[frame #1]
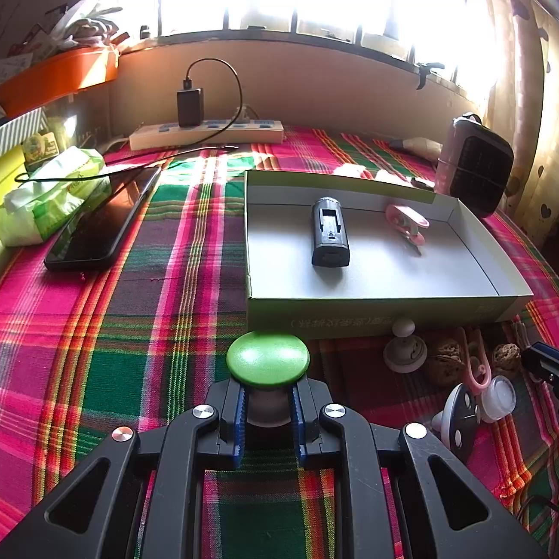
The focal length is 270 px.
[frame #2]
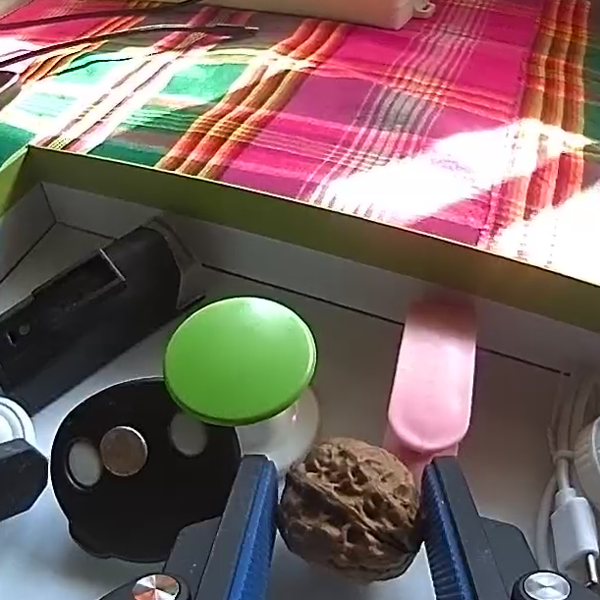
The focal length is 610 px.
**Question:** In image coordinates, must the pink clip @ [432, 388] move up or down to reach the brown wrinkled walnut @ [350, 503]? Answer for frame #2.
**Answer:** down

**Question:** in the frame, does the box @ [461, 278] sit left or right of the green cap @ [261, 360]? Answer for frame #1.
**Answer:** right

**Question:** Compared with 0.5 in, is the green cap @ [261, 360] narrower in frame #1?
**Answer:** no

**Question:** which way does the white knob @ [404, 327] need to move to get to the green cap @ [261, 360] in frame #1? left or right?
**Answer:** left

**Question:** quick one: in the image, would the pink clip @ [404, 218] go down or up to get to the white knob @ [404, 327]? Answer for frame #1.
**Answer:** down

